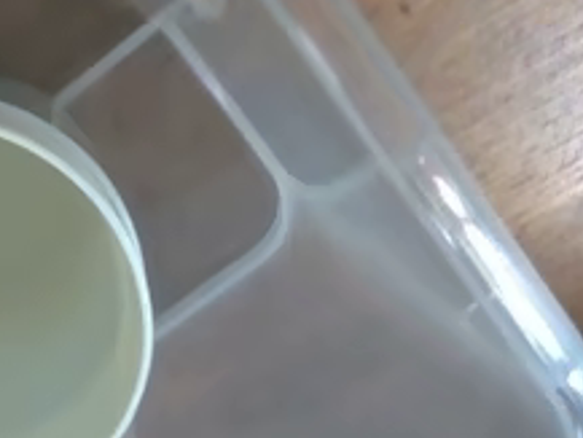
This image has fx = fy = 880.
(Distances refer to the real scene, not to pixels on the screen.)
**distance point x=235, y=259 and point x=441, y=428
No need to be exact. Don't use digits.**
ten centimetres

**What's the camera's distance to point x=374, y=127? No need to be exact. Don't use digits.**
twenty-seven centimetres

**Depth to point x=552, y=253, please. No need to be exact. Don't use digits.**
twenty-nine centimetres

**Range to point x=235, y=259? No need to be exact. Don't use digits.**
twenty-seven centimetres

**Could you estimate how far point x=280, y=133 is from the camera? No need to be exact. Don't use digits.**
twenty-six centimetres

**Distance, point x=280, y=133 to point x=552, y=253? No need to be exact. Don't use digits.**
ten centimetres

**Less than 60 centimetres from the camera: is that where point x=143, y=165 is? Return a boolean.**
true

